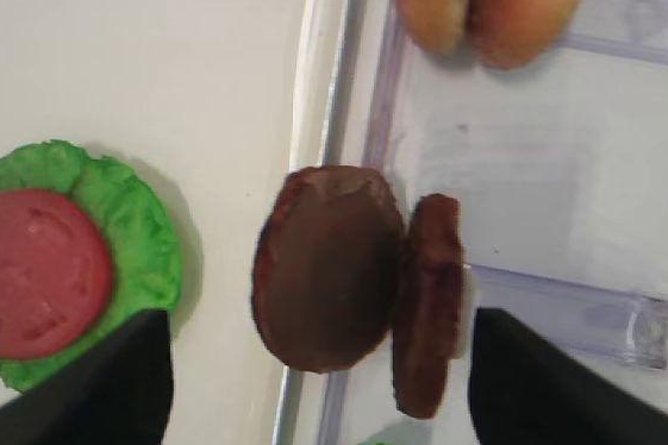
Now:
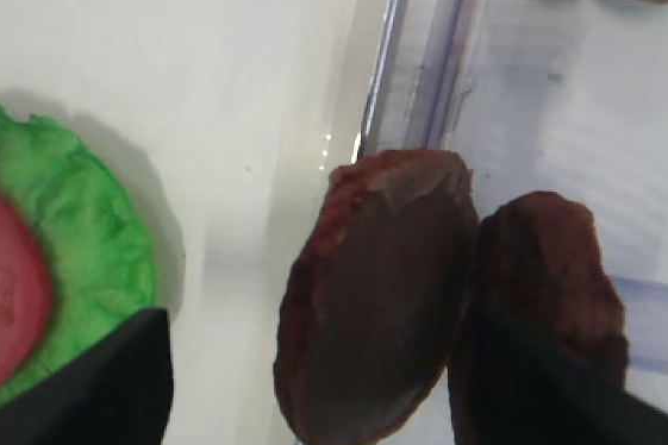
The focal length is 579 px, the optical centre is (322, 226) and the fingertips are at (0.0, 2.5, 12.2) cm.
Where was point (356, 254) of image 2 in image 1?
[299, 223]
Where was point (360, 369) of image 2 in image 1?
[310, 306]
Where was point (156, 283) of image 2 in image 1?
[182, 270]
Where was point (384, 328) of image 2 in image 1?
[325, 282]
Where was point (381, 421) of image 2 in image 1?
[334, 356]
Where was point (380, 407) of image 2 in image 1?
[331, 344]
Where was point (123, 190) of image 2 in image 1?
[161, 206]
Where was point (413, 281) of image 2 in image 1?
[346, 253]
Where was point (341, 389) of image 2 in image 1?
[297, 316]
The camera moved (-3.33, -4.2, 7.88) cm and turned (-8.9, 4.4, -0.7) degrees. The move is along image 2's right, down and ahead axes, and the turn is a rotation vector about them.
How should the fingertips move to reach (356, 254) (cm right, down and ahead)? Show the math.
In image 1: (299, 223)
Lens distortion: small
Without the rotation = (299, 223) rotated by (8.9, -4.4, 0.7) degrees = (254, 131)
Disparity in y = 131 − 254 = -123 px
Pixels from centre = 131 − 226 = -95 px
Depth = (focal length × move down − pixels from centre × move ahead) / disparity = (579 × (-4.2) − (-95) × 7.88) / (-123) = (-2431.8 − (-748.6)) / (-123) = -1683.2 / (-123) = 13.7 cm
Right of the camera = (x − centre x) × depth / focal length = (356 − 322) × 13.7 / 579 = 0.8 cm
Down from the camera = (y − centre y) × depth / focal length = (254 − 226) × 13.7 / 579 = 0.7 cm
Offset = (right, down, depth) − fingertips = (0.8, 0.7, 13.7) − (0.0, 2.5, 12.2) = (0.8, -1.8, 1.5) cm
Is that point where the fingertips would close? no
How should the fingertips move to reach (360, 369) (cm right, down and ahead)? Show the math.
In image 1: (310, 306)
Lens distortion: small
Without the rotation = (310, 306) rotated by (8.9, -4.4, 0.7) degrees = (265, 215)
Disparity in y = 215 − 369 = -154 px
Pixels from centre = 215 − 226 = -11 px
Depth = (focal length × move down − pixels from centre × move ahead) / disparity = (579 × (-4.2) − (-11) × 7.88) / (-154) = (-2431.8 − (-86.68)) / (-154) = -2345.12 / (-154) = 15.2 cm
Right of the camera = (x − centre x) × depth / focal length = (360 − 322) × 15.2 / 579 = 1.0 cm
Down from the camera = (y − centre y) × depth / focal length = (369 − 226) × 15.2 / 579 = 3.8 cm
Offset = (right, down, depth) − fingertips = (1.0, 3.8, 15.2) − (0.0, 2.5, 12.2) = (1.0, 1.3, 3.0) cm
Is that point where the fingertips would close? no
